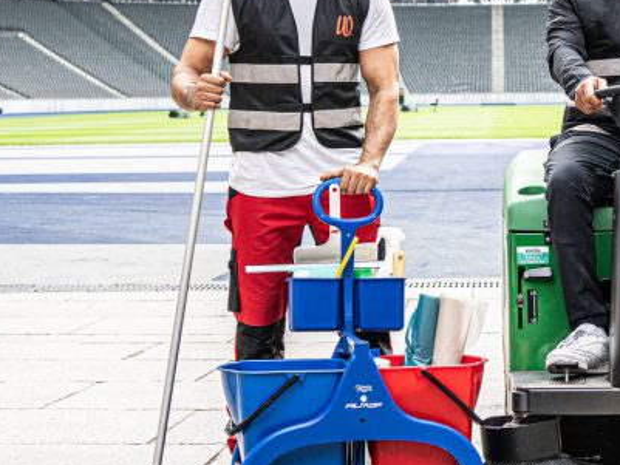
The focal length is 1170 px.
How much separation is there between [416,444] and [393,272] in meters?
0.52

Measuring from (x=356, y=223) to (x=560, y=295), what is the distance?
0.89 meters

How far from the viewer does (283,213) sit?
416 centimetres

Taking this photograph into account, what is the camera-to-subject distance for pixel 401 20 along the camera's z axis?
68.9 meters

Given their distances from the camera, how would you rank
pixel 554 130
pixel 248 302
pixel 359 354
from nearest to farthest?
pixel 359 354, pixel 248 302, pixel 554 130

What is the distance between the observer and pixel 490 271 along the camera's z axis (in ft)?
28.5

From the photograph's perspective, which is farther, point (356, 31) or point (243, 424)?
point (356, 31)

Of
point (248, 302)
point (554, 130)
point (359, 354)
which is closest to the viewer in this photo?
point (359, 354)

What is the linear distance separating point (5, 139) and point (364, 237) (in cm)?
2776

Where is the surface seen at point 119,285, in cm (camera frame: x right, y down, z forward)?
(-133, 37, 858)

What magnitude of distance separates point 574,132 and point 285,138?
1039 millimetres

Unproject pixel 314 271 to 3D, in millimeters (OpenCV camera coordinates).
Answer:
(17, 115, 3559)

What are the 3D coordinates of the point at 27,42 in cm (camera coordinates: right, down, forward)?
(-1444, -984, 6223)

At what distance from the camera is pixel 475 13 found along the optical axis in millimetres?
70246

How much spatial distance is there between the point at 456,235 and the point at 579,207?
683 centimetres

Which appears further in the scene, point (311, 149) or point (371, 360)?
point (311, 149)

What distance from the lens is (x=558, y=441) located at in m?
3.72

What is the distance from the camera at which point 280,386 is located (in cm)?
352

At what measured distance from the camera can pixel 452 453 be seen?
347 cm

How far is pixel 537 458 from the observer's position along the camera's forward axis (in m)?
3.69

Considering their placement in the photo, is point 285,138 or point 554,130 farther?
point 554,130

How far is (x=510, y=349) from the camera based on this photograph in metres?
4.09

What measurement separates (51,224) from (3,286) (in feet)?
11.9
